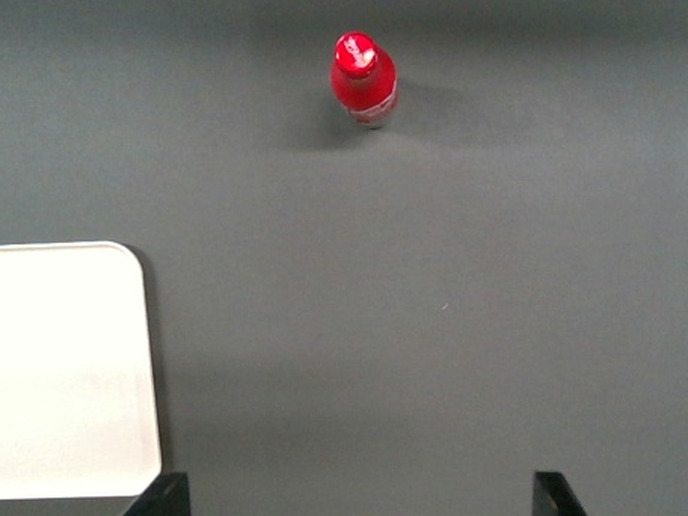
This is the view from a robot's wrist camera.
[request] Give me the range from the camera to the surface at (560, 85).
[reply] 55.1 centimeters
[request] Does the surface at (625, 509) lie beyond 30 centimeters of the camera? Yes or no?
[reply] Yes
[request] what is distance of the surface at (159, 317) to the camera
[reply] 60.3 centimeters
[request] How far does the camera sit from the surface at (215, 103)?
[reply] 58.0 centimeters
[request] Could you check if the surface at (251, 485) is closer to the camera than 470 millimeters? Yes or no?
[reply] No
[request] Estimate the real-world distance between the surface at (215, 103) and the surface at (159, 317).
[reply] 22.1 centimeters
